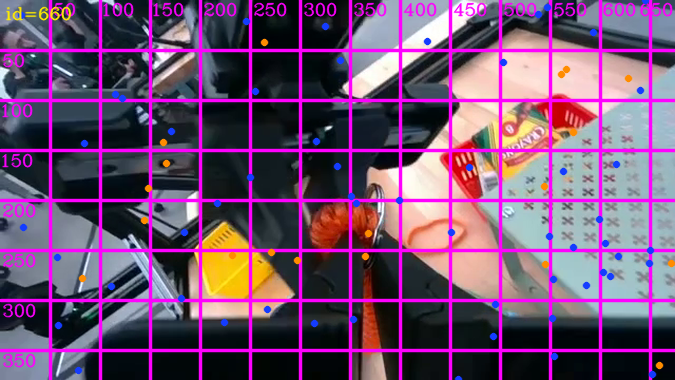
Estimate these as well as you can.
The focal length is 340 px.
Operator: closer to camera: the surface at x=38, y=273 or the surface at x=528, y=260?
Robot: the surface at x=528, y=260
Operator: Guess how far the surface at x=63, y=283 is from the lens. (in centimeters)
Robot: 253.9 centimeters
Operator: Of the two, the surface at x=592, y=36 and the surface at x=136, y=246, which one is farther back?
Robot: the surface at x=136, y=246
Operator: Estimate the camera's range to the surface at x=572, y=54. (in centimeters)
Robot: 49.0 centimeters
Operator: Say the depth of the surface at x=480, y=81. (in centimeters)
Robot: 54.9 centimeters
